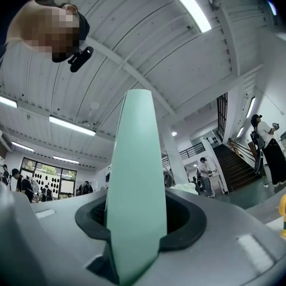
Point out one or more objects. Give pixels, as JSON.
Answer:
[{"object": "folder", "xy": [134, 168]}]

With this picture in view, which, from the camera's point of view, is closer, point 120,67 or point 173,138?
point 120,67

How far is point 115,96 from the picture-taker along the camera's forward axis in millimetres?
1616

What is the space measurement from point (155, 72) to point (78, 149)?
3745mm

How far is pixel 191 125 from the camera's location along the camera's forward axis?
594.9cm

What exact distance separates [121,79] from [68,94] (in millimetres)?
1176

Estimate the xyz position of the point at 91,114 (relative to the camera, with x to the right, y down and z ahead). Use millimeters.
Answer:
(-1280, -715, 1870)

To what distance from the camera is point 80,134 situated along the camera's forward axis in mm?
2348

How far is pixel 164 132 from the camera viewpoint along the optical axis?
2177mm

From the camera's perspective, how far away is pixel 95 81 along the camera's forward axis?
1.265m

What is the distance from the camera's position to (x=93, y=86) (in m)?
1.342

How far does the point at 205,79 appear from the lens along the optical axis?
1.410 metres

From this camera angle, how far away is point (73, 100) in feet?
4.731

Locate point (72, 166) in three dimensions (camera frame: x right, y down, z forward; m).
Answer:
(-4.439, 1.487, 4.255)

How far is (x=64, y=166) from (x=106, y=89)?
17.382ft

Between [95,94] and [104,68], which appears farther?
[95,94]

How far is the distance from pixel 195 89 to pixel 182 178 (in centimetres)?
203.0

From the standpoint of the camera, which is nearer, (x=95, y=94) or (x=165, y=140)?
(x=95, y=94)
